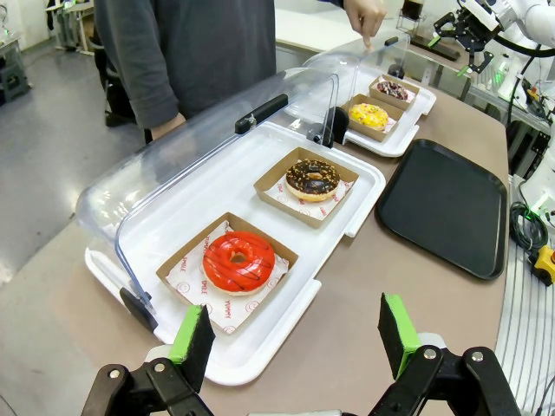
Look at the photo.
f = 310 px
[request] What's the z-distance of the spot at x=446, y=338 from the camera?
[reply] around 37.6cm
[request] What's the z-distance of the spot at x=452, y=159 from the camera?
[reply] around 67.0cm
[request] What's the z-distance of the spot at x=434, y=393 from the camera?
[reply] around 8.9cm
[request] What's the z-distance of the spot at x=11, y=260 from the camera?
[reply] around 126.9cm
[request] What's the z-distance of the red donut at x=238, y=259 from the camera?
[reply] around 41.2cm
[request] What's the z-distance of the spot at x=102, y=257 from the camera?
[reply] around 40.0cm
